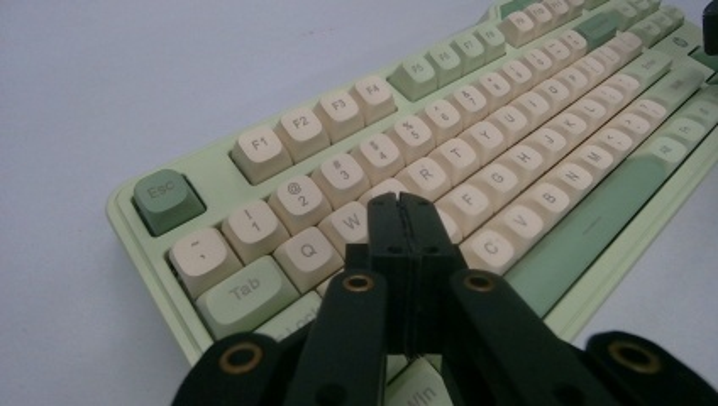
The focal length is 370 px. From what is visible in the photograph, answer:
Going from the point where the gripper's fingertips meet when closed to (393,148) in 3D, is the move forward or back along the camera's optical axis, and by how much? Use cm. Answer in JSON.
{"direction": "forward", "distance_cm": 3.6}

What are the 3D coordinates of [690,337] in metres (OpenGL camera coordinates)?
(0.134, -0.054, -0.148)

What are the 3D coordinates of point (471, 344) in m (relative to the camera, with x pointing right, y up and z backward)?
(0.018, -0.023, -0.059)

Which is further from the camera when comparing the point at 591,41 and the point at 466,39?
the point at 591,41

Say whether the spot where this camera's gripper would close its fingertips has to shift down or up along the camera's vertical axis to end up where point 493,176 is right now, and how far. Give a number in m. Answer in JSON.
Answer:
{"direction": "up", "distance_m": 0.018}

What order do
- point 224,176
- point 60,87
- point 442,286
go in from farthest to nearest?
point 60,87
point 224,176
point 442,286

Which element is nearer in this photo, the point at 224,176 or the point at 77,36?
the point at 224,176

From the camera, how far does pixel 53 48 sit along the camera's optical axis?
0.737 feet

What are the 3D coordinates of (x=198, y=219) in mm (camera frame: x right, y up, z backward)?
(-57, -6, -130)

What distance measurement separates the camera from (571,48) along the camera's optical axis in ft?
0.68

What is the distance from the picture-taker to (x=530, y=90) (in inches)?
7.42

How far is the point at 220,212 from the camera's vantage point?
133mm

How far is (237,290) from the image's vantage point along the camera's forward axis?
0.11 meters

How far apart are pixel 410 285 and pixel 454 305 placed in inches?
0.44

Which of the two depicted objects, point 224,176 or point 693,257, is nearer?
point 224,176

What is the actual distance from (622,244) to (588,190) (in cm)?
2.5

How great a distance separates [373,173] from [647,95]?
166 millimetres

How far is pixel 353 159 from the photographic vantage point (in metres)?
0.14

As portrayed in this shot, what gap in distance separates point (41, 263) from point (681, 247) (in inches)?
11.11

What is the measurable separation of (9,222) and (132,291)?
0.221 ft

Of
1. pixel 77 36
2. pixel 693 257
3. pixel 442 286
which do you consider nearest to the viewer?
pixel 442 286

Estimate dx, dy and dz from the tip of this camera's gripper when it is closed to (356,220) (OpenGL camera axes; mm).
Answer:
(-11, 1, -18)

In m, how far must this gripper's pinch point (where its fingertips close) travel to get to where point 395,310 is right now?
0.04

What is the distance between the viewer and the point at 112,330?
133mm

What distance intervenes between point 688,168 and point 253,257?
0.660 ft

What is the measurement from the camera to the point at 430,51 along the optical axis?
0.18 metres

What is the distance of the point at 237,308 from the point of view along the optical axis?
110mm
